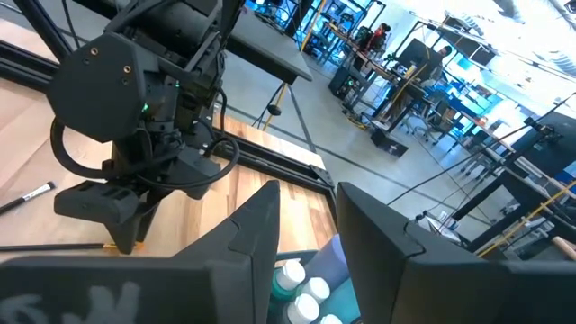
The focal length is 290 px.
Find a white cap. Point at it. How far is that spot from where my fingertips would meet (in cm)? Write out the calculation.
Where the fingertips would meet: at (314, 213), depth ≈ 10.9 cm
White cap: at (291, 275), depth ≈ 32.4 cm
Forward = object depth − fingertip depth = 32.4 − 10.9 = 21.5 cm
Right of the fingertips ≈ -0.5 cm
Down from the fingertips ≈ 10.6 cm
Straight-line distance = √(forward² + right² + down²) = √(21.5² + (-0.5)² + 10.6²) = 24.0 cm
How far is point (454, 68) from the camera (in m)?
5.071
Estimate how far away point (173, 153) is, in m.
0.282
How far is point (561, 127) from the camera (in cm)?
216.8
